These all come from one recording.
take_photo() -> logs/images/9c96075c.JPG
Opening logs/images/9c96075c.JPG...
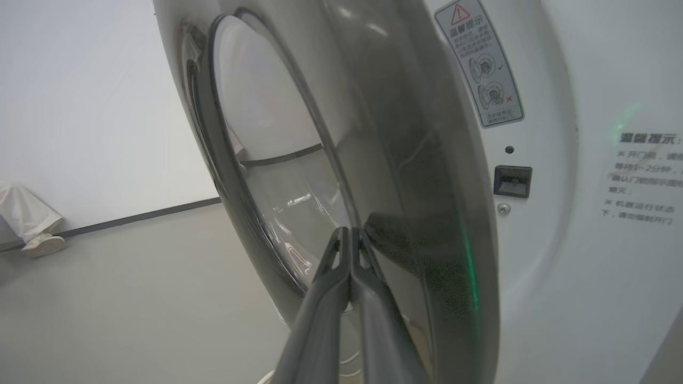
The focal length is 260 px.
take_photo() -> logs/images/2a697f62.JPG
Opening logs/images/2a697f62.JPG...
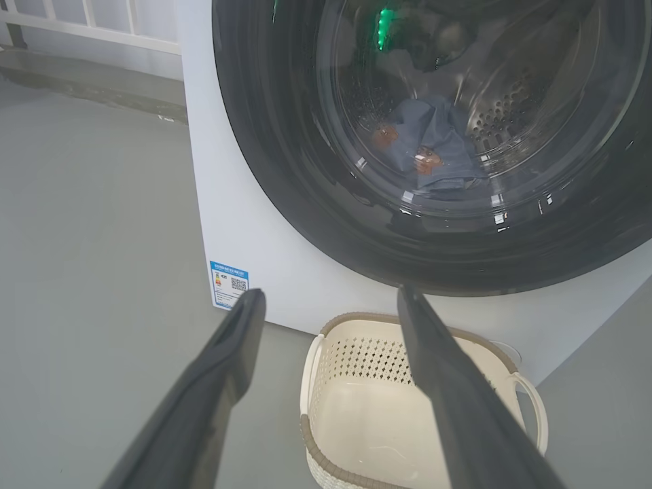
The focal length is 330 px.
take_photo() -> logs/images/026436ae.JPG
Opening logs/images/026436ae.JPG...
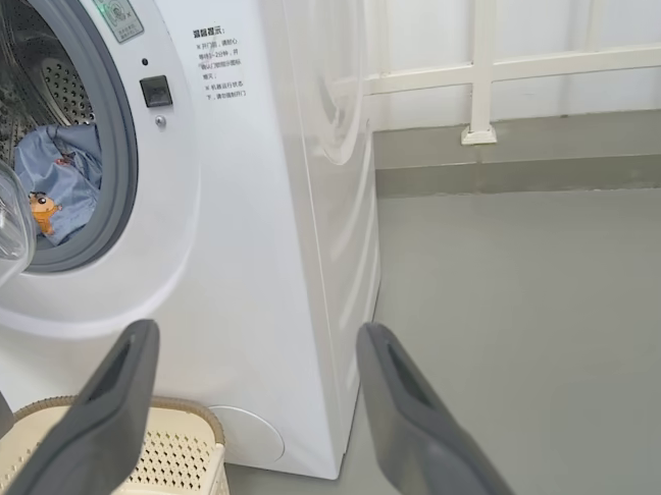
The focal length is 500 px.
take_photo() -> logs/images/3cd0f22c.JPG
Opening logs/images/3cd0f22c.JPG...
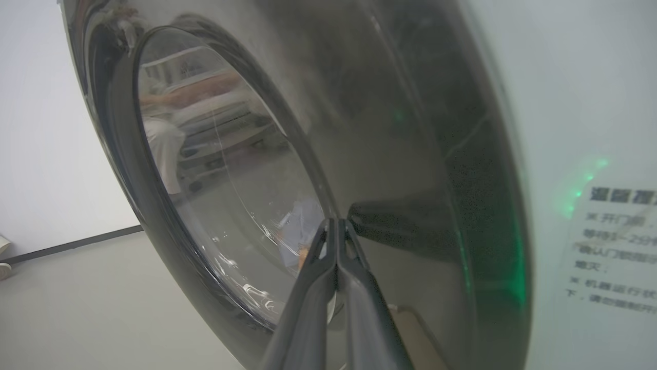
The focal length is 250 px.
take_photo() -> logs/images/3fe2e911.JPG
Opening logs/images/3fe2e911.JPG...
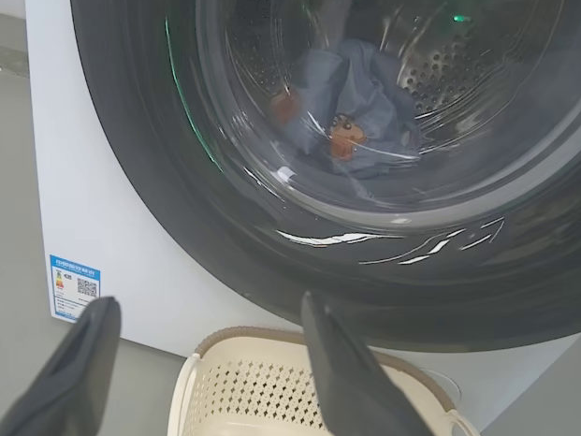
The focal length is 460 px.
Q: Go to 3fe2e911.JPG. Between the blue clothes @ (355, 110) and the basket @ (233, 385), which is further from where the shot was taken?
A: basket
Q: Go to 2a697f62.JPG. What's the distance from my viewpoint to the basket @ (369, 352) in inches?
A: 20
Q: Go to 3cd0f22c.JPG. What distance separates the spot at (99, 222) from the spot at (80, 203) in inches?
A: 6
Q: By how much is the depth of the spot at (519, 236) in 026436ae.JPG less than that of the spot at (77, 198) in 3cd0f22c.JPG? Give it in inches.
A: 14
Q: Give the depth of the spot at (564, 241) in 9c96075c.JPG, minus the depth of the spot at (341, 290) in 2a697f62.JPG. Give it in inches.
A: -14
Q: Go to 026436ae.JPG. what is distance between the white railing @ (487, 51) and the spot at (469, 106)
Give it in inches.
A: 5
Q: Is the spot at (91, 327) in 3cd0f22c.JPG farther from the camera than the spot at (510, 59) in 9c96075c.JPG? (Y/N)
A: Y
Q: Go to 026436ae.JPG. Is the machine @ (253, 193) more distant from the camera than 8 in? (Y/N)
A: Y
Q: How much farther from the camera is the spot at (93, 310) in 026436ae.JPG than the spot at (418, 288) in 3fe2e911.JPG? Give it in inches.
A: 3
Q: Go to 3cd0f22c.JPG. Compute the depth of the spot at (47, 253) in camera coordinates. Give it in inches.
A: 56
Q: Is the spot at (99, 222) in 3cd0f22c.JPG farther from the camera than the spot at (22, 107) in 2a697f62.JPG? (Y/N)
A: Y
